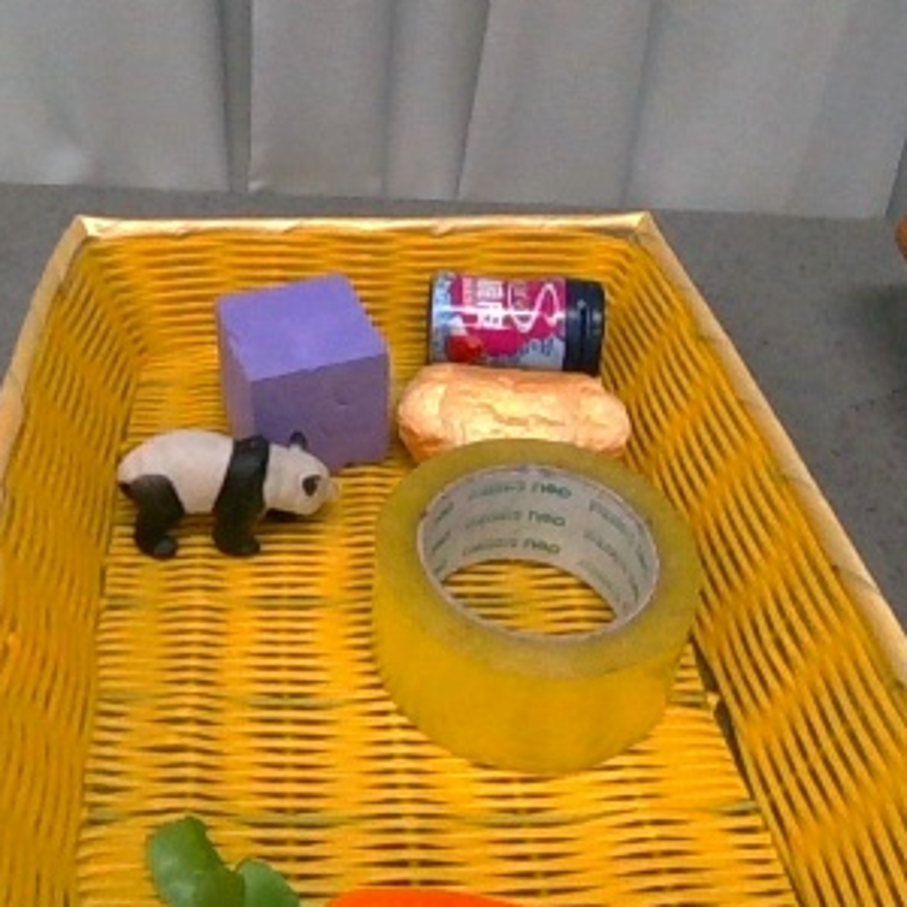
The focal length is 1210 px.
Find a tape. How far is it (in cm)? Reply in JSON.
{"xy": [509, 699], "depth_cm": 37.3}
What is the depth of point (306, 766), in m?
0.391
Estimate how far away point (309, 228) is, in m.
0.571
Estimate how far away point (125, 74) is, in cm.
67.9
